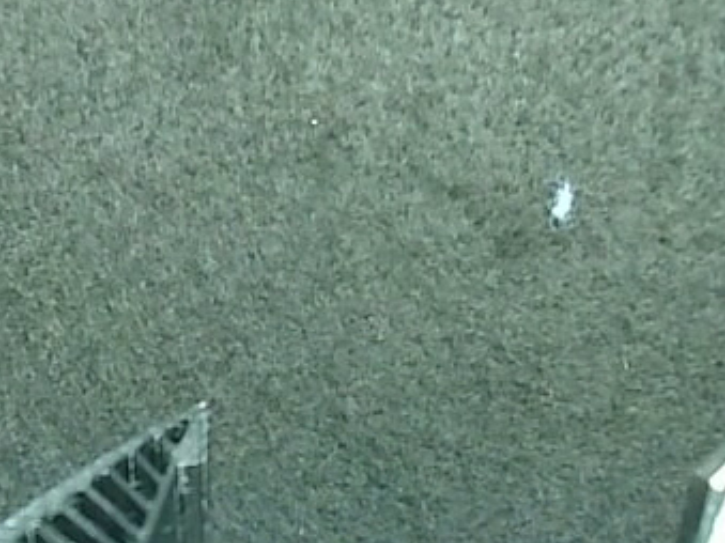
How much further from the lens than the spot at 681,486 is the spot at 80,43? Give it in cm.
2.3cm more distance.
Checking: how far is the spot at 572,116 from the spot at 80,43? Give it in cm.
That's roughly 8.5cm.
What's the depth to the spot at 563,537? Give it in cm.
Roughly 14.4cm from the viewpoint.
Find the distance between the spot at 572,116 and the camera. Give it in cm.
Roughly 15.9cm from the viewpoint.
